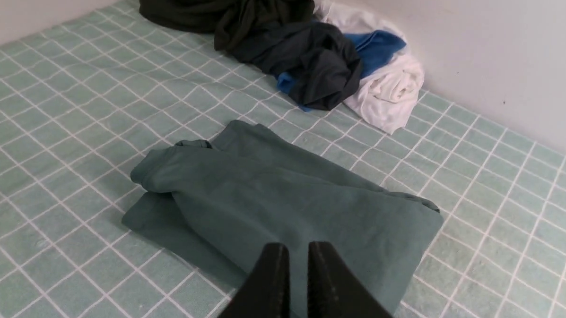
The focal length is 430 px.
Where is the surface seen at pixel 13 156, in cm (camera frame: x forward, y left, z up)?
(59.5, 37.1, 0.3)

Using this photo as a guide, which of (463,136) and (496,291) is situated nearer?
(496,291)

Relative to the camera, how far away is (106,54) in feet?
2.583

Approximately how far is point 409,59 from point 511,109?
0.194m

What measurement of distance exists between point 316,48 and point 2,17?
1.933 feet

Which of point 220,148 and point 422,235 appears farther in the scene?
point 220,148

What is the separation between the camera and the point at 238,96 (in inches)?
28.29

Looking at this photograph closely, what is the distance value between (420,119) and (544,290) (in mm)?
330

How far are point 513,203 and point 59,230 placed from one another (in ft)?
1.982

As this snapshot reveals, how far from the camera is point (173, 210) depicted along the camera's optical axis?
51.1cm

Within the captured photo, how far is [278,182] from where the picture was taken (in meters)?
0.520

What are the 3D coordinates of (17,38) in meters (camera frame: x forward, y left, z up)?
(0.835, 0.511, 0.234)

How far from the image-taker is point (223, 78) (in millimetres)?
753

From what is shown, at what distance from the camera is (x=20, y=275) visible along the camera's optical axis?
1.543ft

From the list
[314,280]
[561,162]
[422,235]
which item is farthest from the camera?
[561,162]

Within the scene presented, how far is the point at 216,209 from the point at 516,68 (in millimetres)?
538

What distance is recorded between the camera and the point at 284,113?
695mm

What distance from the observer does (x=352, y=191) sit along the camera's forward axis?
510mm

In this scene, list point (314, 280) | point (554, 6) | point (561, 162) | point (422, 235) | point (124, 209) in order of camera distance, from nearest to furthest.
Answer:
point (314, 280)
point (422, 235)
point (124, 209)
point (554, 6)
point (561, 162)

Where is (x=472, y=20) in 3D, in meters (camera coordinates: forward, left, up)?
(0.697, -0.306, 0.225)

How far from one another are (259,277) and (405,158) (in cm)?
59.3

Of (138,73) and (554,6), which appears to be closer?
(554,6)

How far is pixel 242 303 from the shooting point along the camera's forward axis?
0.083 meters
